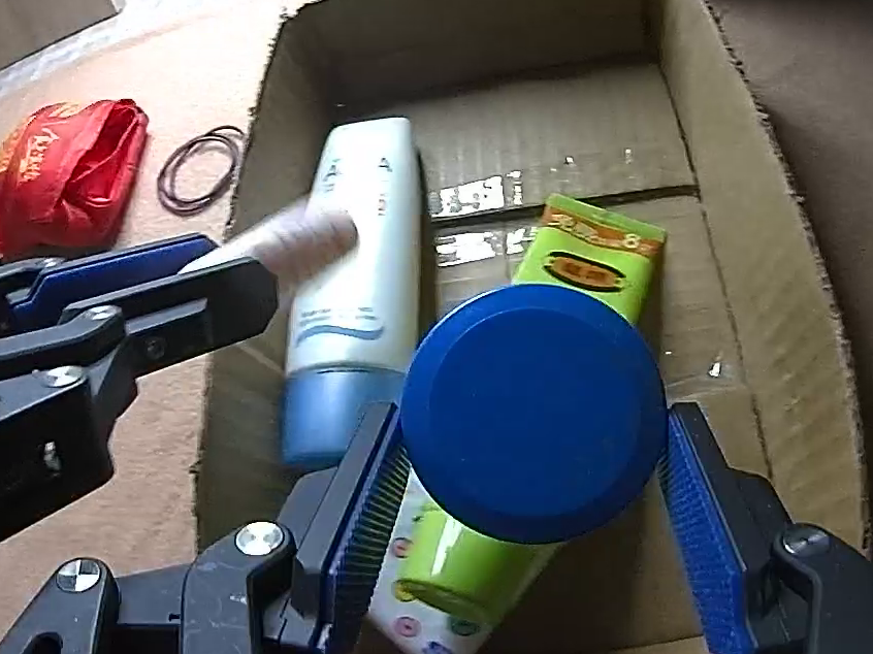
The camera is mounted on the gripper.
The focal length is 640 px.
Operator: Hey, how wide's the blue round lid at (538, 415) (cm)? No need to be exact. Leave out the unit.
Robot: 5
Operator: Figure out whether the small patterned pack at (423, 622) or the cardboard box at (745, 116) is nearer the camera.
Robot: small patterned pack
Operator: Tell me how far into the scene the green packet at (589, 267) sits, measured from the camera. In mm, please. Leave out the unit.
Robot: 213
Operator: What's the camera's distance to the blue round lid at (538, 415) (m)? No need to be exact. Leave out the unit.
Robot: 0.11
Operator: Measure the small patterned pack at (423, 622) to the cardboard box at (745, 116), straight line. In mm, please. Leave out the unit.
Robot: 181
